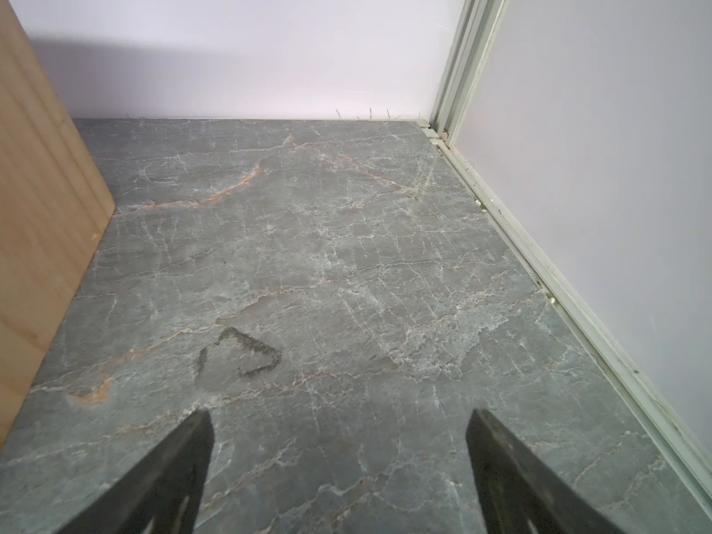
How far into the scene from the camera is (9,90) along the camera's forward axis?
0.459 feet

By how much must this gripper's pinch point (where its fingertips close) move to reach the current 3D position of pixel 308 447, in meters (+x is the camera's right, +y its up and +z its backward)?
(-0.018, -0.040, -0.061)

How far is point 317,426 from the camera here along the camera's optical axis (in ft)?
0.535

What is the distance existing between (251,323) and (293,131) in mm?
251

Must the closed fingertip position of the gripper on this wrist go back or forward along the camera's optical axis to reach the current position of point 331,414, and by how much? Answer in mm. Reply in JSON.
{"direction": "forward", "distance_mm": 72}

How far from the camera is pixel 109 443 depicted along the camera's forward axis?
141 millimetres

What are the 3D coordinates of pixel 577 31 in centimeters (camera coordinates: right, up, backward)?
(19.9, 20.0, -27.7)

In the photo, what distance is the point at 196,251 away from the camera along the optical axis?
22.2cm

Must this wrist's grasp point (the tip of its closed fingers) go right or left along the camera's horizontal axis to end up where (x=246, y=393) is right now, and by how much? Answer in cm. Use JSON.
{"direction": "left", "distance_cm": 5.5}

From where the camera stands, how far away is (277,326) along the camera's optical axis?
19.5cm

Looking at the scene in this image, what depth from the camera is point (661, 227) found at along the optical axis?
233 millimetres

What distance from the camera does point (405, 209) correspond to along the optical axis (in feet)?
0.961

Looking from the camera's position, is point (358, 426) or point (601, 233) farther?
point (601, 233)

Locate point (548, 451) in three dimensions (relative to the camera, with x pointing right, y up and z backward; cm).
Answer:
(10.4, -9.5, -17.4)

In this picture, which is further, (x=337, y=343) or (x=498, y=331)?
(x=498, y=331)

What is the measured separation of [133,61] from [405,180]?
1.073 feet

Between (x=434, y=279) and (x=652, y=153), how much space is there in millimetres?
180

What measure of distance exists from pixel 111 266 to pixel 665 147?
401 mm

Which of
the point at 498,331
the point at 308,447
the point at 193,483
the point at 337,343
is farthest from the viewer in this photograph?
the point at 498,331

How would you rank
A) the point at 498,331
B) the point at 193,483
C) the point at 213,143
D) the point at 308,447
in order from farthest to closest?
the point at 213,143, the point at 498,331, the point at 308,447, the point at 193,483

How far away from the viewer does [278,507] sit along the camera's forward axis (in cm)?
14.0

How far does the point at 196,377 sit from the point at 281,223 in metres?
0.131

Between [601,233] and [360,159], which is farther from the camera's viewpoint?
[360,159]

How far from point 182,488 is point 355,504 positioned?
0.291 feet

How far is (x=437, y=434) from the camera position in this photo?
0.171 meters

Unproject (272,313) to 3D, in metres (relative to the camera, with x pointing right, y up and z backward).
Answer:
(-0.057, -0.029, -0.200)

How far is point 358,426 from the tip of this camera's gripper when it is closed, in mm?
79
